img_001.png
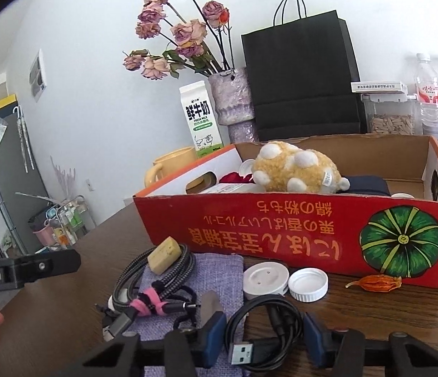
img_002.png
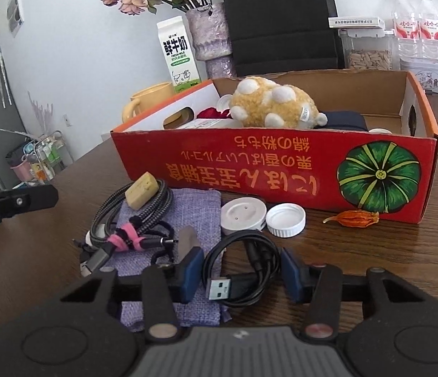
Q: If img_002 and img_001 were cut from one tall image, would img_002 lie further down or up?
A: down
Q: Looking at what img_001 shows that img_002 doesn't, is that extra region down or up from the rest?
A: up
